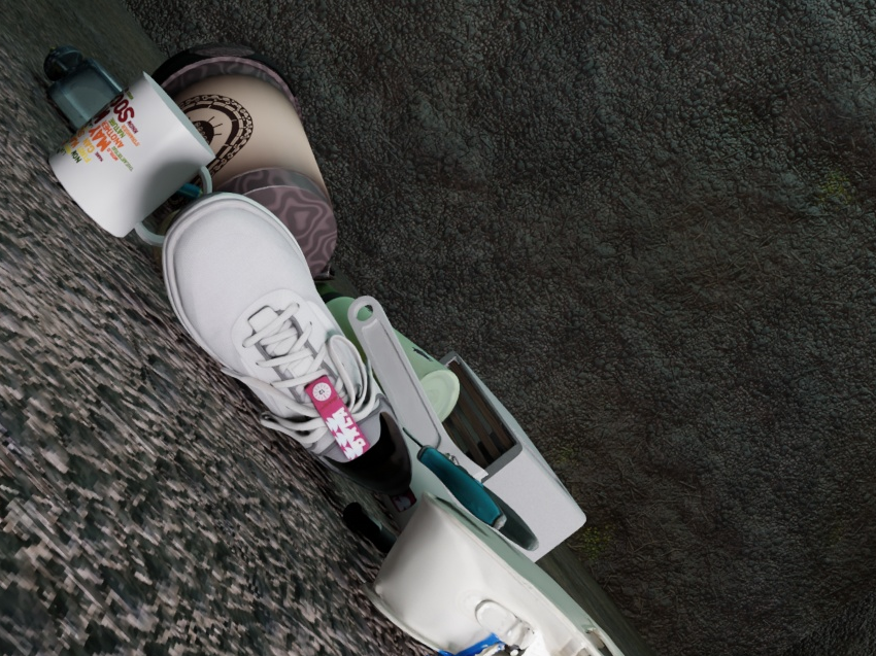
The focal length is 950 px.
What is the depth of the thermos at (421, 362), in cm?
104.2
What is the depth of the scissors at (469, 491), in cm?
64.0
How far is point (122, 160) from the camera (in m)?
0.636
